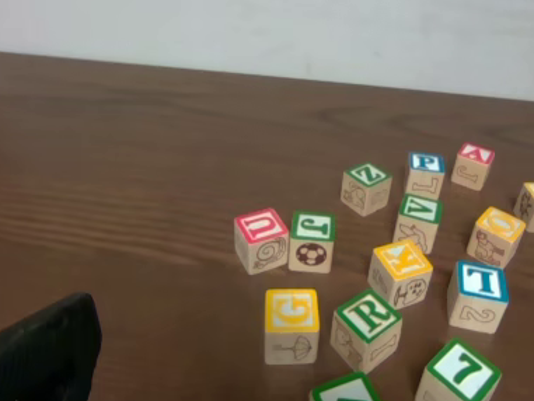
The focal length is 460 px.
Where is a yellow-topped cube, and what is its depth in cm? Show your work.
Position in the image: (290, 310)
Endpoints: (292, 289), (292, 363)
Apparent span = 363 - 289 = 74 px
True span ≈ 4.1 cm
Depth = focal length * true span / apparent span = 460 * 4.1 / 74 = 25.5 cm
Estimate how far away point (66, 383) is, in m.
0.084
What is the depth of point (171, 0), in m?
0.580
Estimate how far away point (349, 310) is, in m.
0.262
